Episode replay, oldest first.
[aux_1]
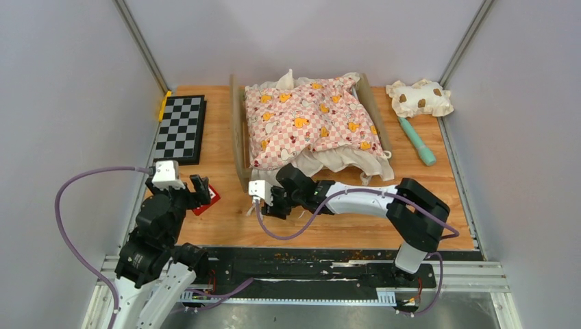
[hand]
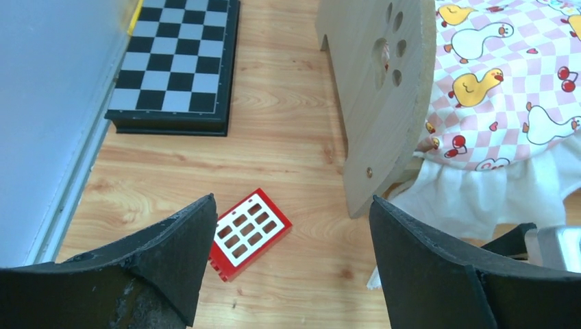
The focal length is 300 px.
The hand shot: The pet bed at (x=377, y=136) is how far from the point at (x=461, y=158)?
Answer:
8.2 centimeters
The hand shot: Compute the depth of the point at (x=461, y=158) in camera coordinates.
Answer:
28.2 centimeters
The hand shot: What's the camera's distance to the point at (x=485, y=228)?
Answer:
33.1 centimeters
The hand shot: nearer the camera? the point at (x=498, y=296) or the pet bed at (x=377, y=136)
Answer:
the point at (x=498, y=296)
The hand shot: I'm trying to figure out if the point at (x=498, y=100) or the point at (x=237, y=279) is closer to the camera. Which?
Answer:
the point at (x=498, y=100)
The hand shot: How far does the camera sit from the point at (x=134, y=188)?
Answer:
39.0 centimeters
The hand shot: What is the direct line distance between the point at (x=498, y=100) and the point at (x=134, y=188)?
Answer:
42.8 centimeters
